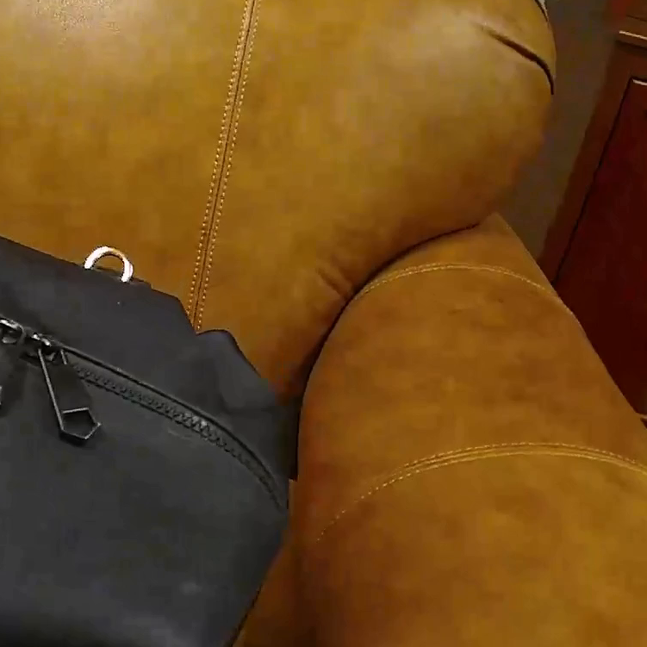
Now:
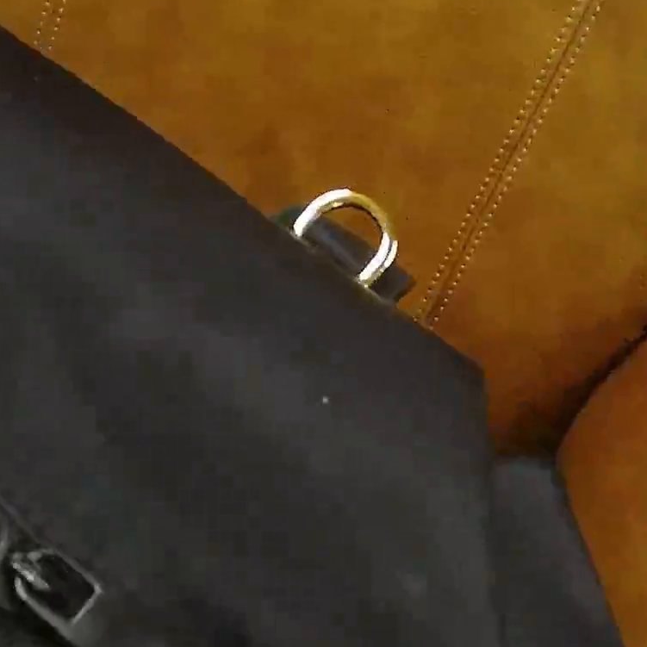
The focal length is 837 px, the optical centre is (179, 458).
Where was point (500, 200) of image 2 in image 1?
[212, 268]
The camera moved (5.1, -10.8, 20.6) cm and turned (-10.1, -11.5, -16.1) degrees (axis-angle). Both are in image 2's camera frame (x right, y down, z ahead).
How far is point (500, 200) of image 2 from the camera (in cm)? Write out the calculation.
In image 1: (212, 268)
Lens distortion: too large to triangulate
Depth ≈ 45.0 cm
